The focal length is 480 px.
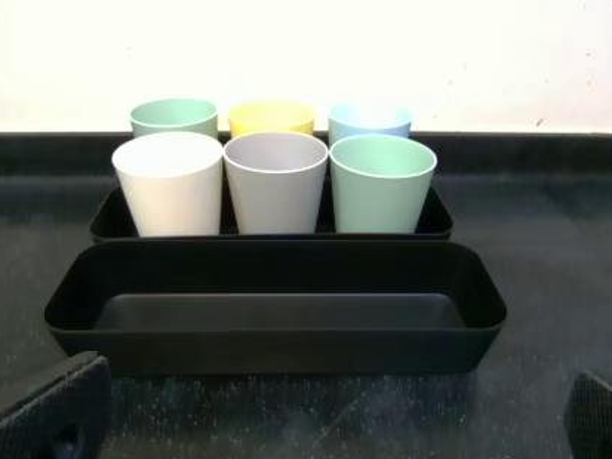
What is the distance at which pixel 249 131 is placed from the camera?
1.470 feet

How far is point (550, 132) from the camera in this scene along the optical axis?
554 millimetres

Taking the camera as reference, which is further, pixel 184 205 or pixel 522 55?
pixel 522 55

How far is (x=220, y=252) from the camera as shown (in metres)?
0.34

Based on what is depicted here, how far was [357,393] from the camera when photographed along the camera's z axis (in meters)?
0.28

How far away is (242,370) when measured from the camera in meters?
0.29

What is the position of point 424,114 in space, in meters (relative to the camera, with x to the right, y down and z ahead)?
(0.138, -0.133, 0.558)

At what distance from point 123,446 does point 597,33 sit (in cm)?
59.2

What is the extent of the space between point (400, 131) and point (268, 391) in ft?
0.86

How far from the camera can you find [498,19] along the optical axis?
508 millimetres

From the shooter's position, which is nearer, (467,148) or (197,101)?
(197,101)

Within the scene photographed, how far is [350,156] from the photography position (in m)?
0.41

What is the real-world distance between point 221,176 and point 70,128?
275 millimetres

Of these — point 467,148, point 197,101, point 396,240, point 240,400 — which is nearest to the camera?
point 240,400

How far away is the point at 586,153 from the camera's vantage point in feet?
1.83

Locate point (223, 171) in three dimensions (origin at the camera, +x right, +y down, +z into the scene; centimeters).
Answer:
(-6.7, -4.7, 39.0)

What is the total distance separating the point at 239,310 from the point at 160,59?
31.3cm

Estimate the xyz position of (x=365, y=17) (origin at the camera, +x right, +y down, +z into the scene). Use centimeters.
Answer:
(6.2, -22.1, 50.3)

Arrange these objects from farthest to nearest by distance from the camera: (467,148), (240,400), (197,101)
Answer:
(467,148) → (197,101) → (240,400)

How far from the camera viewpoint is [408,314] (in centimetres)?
34.0

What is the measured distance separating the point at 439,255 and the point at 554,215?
0.667 ft

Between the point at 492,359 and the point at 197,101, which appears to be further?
the point at 197,101

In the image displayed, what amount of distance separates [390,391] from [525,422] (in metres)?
0.08
